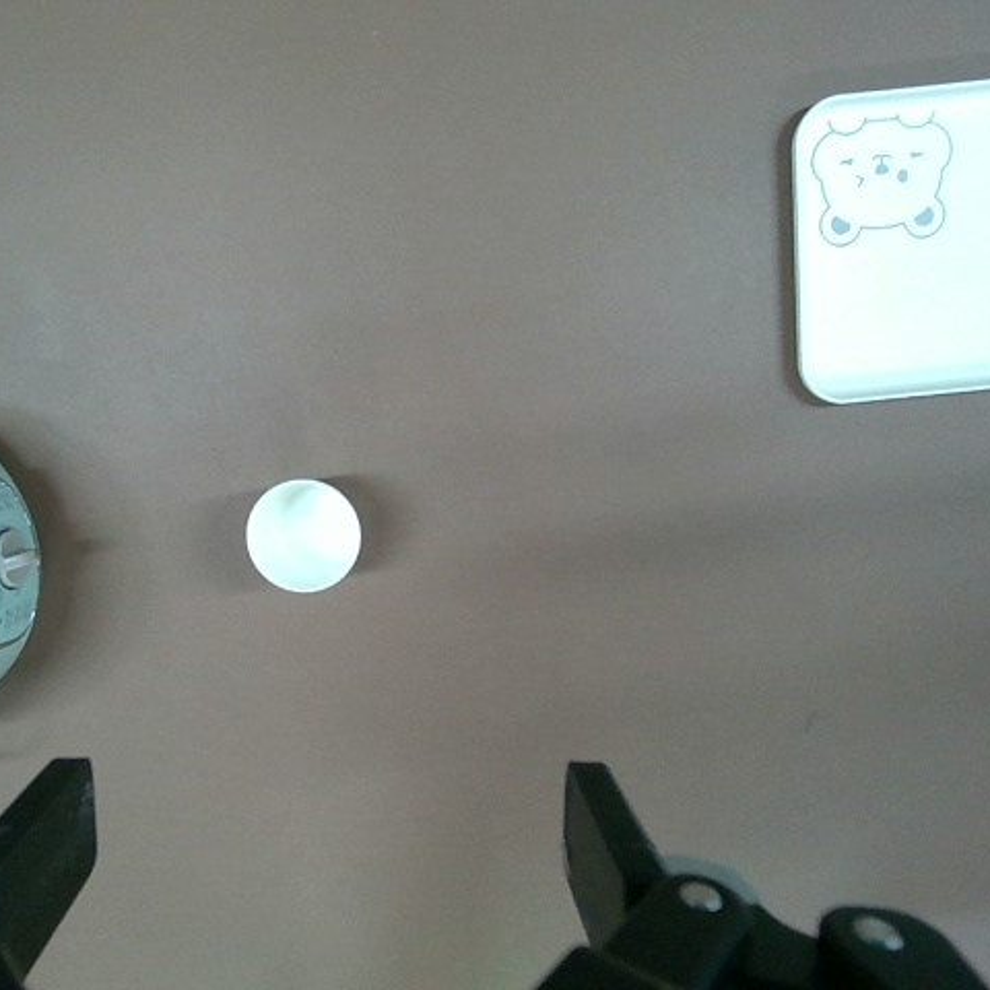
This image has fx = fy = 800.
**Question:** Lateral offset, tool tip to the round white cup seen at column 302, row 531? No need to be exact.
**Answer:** Left 5 cm.

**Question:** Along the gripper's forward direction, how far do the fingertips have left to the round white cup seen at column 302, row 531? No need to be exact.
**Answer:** 45 cm.

